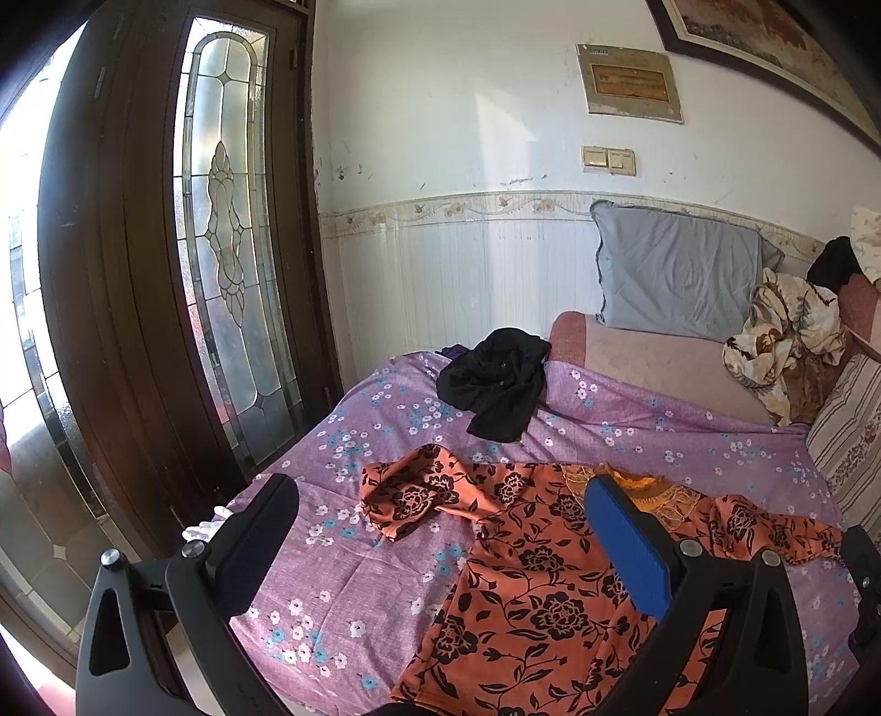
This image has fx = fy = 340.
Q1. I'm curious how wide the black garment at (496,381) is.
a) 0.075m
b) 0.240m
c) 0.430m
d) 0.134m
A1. b) 0.240m

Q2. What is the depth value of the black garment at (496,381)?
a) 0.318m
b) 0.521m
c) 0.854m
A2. c) 0.854m

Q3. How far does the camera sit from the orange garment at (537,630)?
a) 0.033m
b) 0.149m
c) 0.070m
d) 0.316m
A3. d) 0.316m

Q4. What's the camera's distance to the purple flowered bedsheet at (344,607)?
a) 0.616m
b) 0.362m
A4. b) 0.362m

